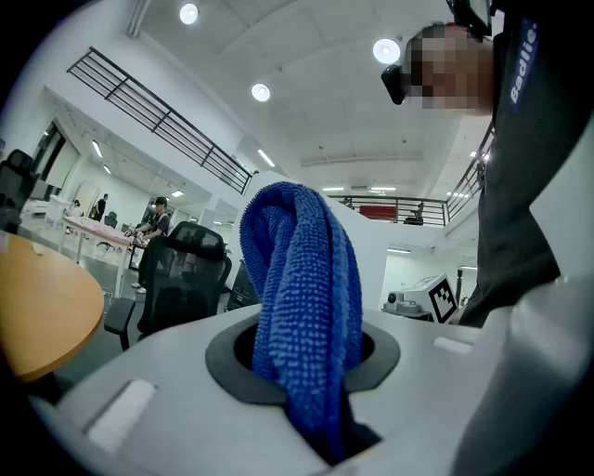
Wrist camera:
**Question:** Need to know if pixel <375, 158> is further from the camera than pixel <376, 246>.
**Answer:** Yes

**Question:** I'd like the distance from the camera to pixel <250, 290>. Give it in m. A rough figure will do.
**Answer:** ~2.0 m

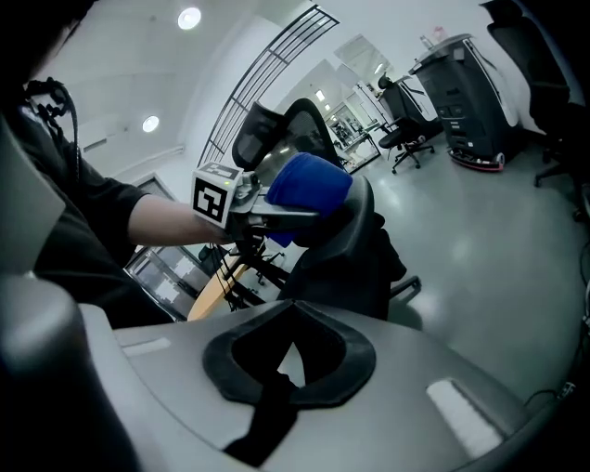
**Question:** Need to know if pixel <310, 178> is further from the camera than pixel <388, 191>.
**Answer:** No

**Question:** I'd like the distance from the camera to the cloth located at <310, 184>. Give it in m. A rough figure will do.
**Answer:** ~0.2 m

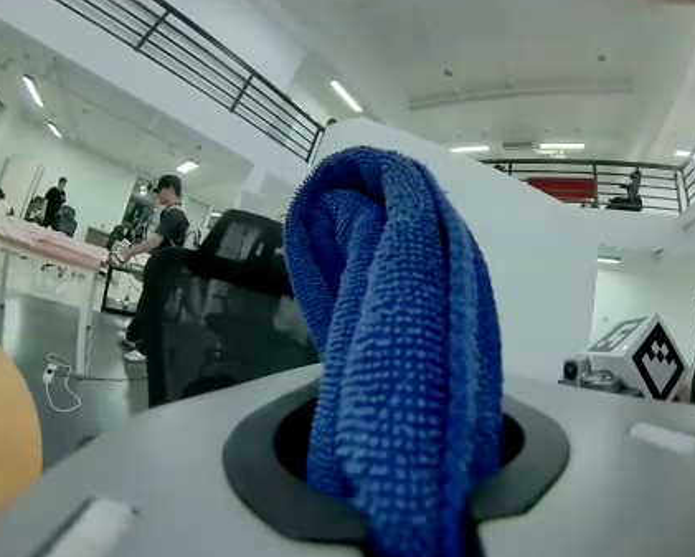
**Question:** Need to know if pixel <225, 303> is further from the camera than pixel <425, 96>.
**Answer:** No

**Question:** I'd like the distance from the camera to pixel <255, 245>. Give it in m. A rough figure will do.
**Answer:** ~0.6 m

